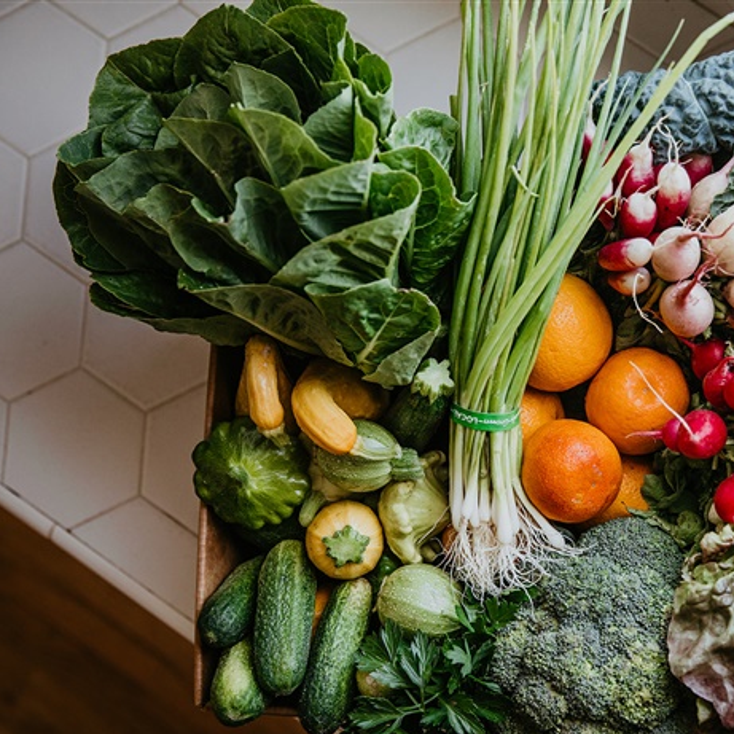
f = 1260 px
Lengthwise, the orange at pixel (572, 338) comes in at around 3.1 inches.
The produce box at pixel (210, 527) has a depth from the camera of 35.4 inches.
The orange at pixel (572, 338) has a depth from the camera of 34.5 inches.
